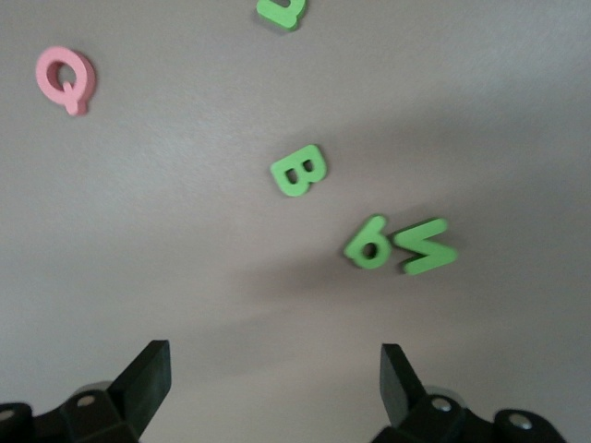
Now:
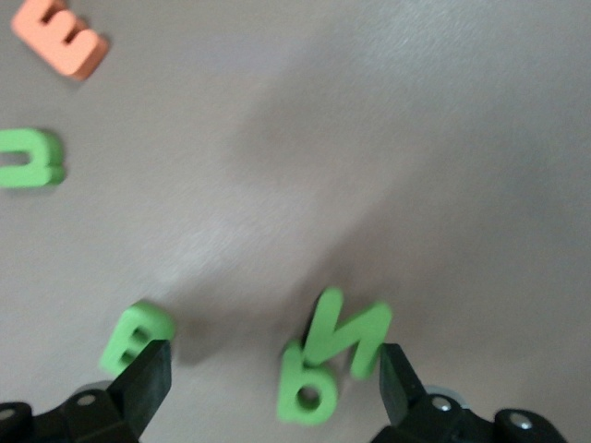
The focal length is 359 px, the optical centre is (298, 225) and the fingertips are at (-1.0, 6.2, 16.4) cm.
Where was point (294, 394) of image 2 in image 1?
[363, 244]
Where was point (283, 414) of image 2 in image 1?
[349, 252]
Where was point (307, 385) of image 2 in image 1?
[374, 243]
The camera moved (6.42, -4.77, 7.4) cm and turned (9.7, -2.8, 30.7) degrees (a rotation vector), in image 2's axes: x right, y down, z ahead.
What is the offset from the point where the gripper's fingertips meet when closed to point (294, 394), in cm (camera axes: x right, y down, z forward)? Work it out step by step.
Same point in image 1: (363, 244)
Lens distortion: small
Without the rotation = (363, 244) rotated by (-9.7, 2.8, -30.7) degrees = (398, 262)
Disparity in y = 262 - 394 = -132 px
Pixels from centre = 262 - 225 = 37 px
Depth = (focal length * move down - pixels from centre * move ahead) / disparity = (359 * (-4.77) - 37 * 7.4) / (-132) = (-1712.43 - 273.8) / (-132) = -1986.23 / (-132) = 15.0 cm
Right of the camera = (x - centre x) * depth / focal length = (294 - 298) * 15.0 / 359 = -0.2 cm
Down from the camera = (y - centre y) * depth / focal length = (394 - 225) * 15.0 / 359 = 7.1 cm
Offset = (right, down, depth) - fingertips = (-0.2, 7.1, 15.0) - (-1.0, 6.2, 16.4) = (0.8, 0.9, -1.4) cm
Between the fingers? yes
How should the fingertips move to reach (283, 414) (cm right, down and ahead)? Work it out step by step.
Same point in image 1: (349, 252)
Lens distortion: small
Without the rotation = (349, 252) rotated by (-9.7, 2.8, -30.7) degrees = (391, 276)
Disparity in y = 276 - 414 = -138 px
Pixels from centre = 276 - 225 = 51 px
Depth = (focal length * move down - pixels from centre * move ahead) / disparity = (359 * (-4.77) - 51 * 7.4) / (-138) = (-1712.43 - 377.4) / (-138) = -2089.83 / (-138) = 15.1 cm
Right of the camera = (x - centre x) * depth / focal length = (283 - 298) * 15.1 / 359 = -0.6 cm
Down from the camera = (y - centre y) * depth / focal length = (414 - 225) * 15.1 / 359 = 7.9 cm
Offset = (right, down, depth) - fingertips = (-0.6, 7.9, 15.1) - (-1.0, 6.2, 16.4) = (0.4, 1.7, -1.3) cm
Between the fingers? maybe
